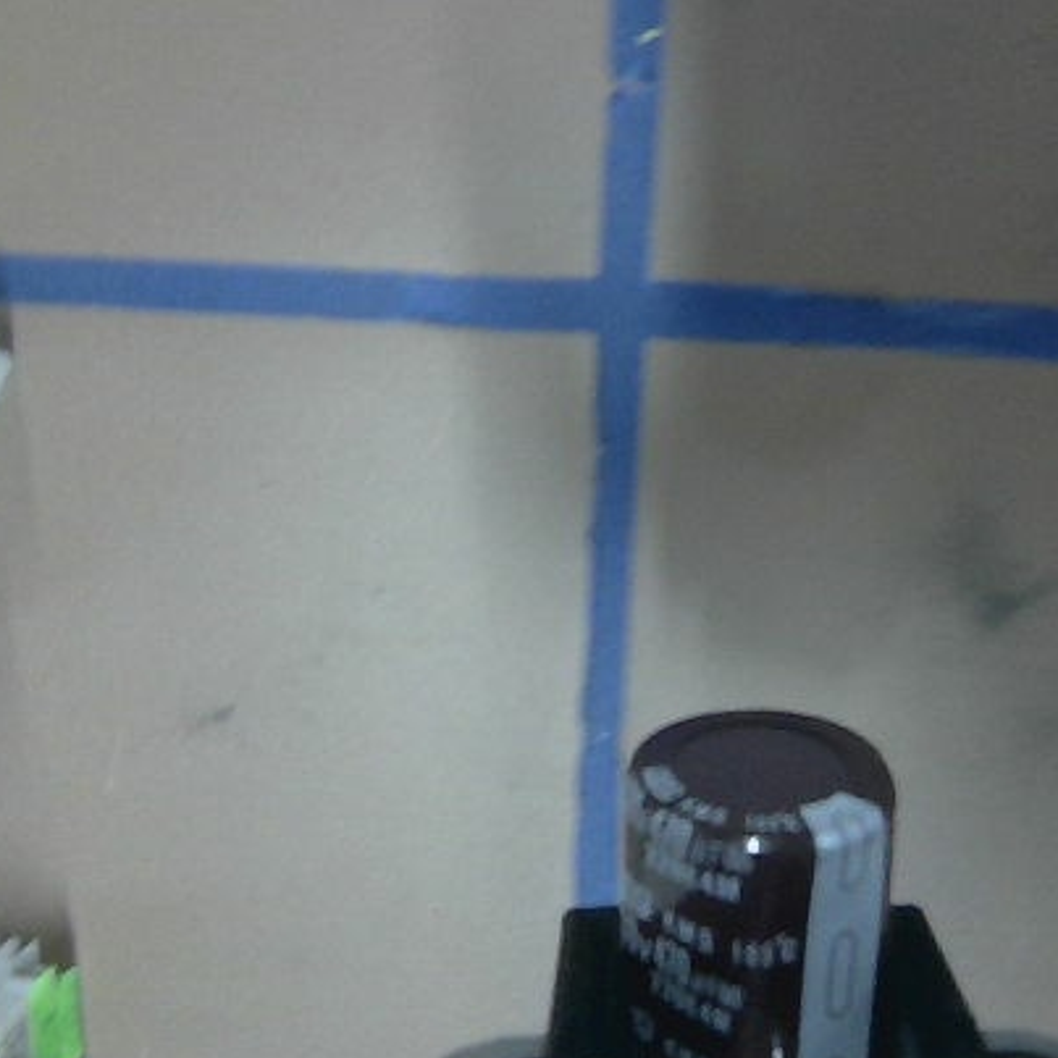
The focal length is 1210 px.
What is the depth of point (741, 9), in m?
0.215
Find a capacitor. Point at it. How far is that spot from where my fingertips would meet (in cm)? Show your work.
Where the fingertips would meet: pixel (739, 983), depth ≈ 16.0 cm
Capacitor: pixel (757, 807), depth ≈ 12.7 cm
Ahead = object depth - fingertip depth = 12.7 - 16.0 = -3.3 cm
Right of the fingertips ≈ -0.1 cm
Down from the fingertips ≈ -3.1 cm
Distance = √(ahead² + right² + down²) = √((-3.3)² + (-0.1)² + (-3.1)²) = 4.5 cm
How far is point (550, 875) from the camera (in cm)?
26.7
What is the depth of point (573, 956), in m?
0.143
